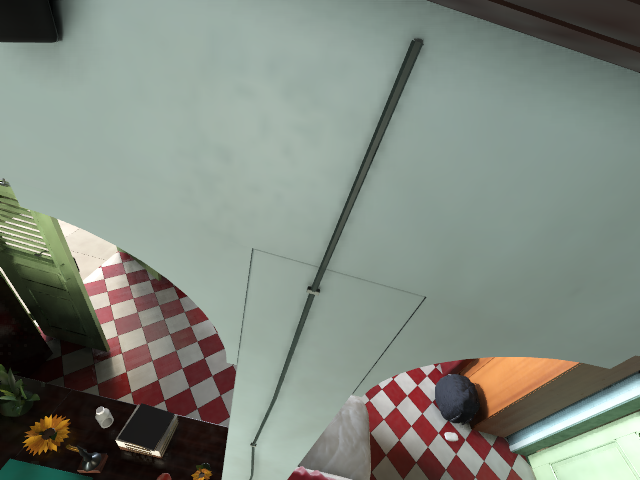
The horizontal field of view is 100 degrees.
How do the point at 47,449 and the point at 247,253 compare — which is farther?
the point at 47,449

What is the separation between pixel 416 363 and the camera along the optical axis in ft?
1.475

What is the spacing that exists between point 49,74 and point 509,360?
3276 mm

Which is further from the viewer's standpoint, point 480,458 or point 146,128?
point 480,458

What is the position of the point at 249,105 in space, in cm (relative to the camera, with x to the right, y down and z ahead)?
(-6.5, -12.3, 24.5)

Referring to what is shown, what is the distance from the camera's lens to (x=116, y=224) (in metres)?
0.350

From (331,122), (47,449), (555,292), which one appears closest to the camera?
(331,122)

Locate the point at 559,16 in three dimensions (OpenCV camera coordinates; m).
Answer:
(0.118, -0.110, 0.131)

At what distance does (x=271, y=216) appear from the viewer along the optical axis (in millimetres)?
313

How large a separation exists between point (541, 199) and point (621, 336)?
0.873ft

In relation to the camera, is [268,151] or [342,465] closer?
[268,151]

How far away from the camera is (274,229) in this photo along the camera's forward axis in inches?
12.74

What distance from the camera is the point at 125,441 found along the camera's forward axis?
1.191 m

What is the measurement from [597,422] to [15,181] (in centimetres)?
350.7

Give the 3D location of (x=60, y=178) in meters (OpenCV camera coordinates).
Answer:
(-0.309, -0.073, 0.319)

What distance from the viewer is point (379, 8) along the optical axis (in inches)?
7.69

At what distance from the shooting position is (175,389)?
2347 mm

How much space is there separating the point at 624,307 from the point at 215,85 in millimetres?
523

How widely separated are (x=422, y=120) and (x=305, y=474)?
1837 millimetres

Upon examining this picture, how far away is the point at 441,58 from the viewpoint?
0.208 meters

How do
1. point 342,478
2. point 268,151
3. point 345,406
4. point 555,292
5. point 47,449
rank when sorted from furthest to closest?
point 345,406 > point 342,478 > point 47,449 > point 555,292 > point 268,151

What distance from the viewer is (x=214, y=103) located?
248mm

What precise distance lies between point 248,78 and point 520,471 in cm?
383.1
